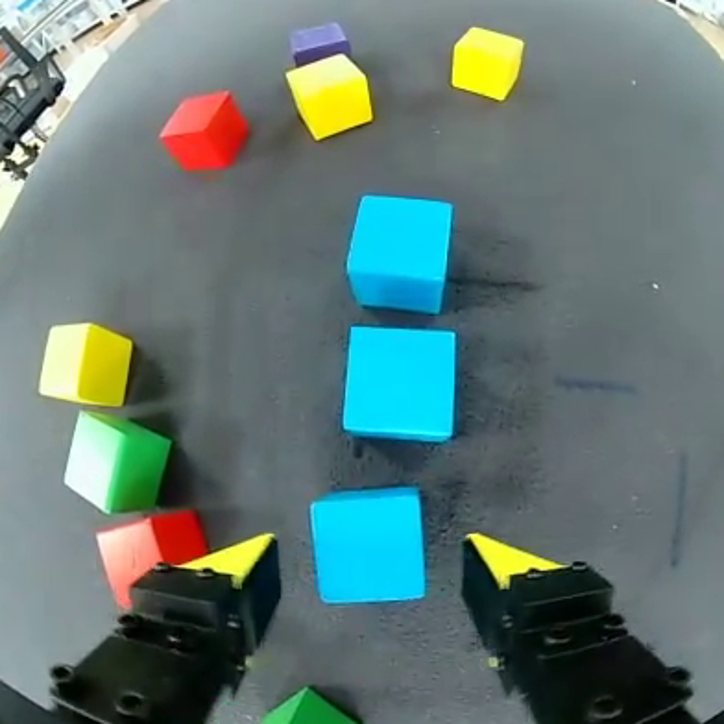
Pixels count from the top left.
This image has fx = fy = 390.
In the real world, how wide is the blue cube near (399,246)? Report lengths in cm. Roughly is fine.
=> 3 centimeters
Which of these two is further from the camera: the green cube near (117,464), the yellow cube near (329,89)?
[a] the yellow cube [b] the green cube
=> [a] the yellow cube
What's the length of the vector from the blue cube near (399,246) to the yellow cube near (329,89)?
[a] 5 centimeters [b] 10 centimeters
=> [b] 10 centimeters
